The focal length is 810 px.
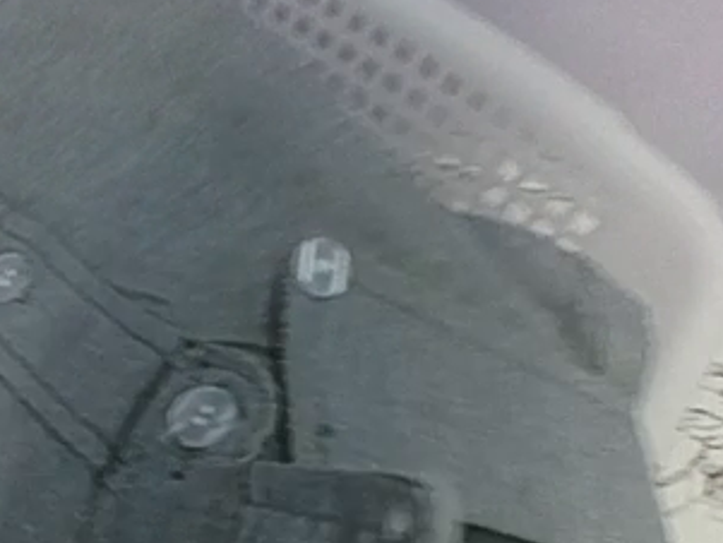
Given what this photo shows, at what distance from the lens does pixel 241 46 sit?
20.5cm

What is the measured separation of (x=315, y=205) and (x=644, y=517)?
0.101 metres

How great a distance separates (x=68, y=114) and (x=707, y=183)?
305 mm

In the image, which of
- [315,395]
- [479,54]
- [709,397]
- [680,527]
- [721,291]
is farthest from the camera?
[709,397]

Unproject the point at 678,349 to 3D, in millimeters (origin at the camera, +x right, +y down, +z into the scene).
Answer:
(89, 20, 215)

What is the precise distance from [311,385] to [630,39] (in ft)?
0.778

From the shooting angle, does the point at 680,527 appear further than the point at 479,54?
Yes

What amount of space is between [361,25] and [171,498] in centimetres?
18.9

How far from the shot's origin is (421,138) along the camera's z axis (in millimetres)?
279

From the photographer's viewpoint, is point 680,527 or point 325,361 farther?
point 680,527

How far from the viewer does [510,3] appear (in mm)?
320

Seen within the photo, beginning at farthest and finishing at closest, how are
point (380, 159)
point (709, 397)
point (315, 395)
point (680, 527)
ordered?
point (709, 397) → point (680, 527) → point (380, 159) → point (315, 395)

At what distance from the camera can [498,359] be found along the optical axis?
0.558 ft

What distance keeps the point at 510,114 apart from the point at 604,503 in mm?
142

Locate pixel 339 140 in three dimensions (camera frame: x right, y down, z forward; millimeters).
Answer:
(-5, -31, 193)

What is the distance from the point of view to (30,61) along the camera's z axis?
198mm

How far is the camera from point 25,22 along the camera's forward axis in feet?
0.675

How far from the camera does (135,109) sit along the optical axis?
19.2cm

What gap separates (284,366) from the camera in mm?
155

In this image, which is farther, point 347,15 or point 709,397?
point 709,397

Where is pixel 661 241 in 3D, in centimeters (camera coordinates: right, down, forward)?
(9.3, -1.1, 24.2)

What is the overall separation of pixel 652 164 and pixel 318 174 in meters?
0.119

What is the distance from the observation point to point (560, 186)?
259 millimetres
